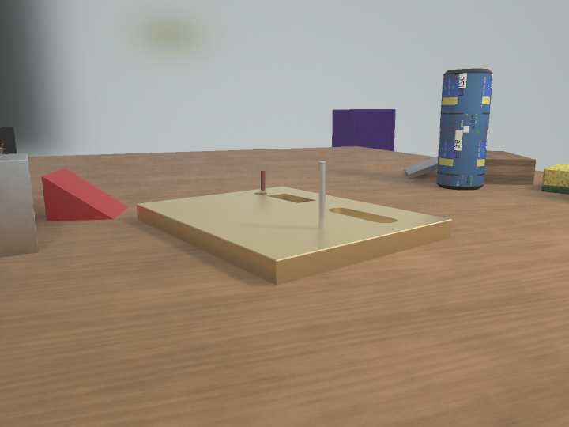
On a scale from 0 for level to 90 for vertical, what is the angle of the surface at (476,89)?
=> roughly 90 deg
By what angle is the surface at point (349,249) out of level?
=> roughly 90 deg
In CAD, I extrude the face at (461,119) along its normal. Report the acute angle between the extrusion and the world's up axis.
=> roughly 90 deg
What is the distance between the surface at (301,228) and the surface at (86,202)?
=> roughly 20 centimeters
